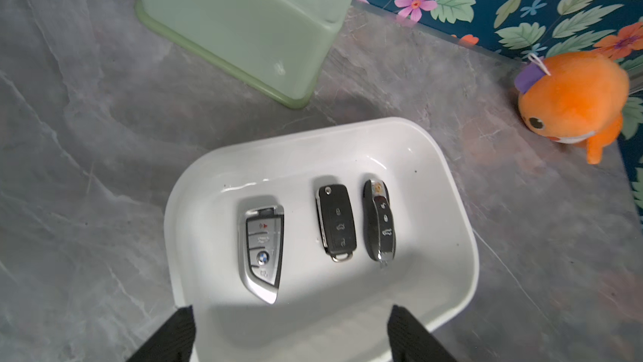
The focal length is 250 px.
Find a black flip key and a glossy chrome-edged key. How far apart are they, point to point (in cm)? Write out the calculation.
Black flip key: at (337, 221), depth ≈ 23.8 cm
Glossy chrome-edged key: at (379, 219), depth ≈ 25.0 cm
Offset in the image plane ≈ 4.4 cm
Depth offset = 25.0 - 23.8 = 1.2 cm
Total distance = √(offset in the image plane² + depth offset²) = √(4.4² + 1.2²) = 4.6 cm
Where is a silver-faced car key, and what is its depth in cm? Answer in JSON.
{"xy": [261, 251], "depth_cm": 21.5}
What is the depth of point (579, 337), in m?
0.328
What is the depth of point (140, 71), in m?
0.237
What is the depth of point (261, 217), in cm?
22.1
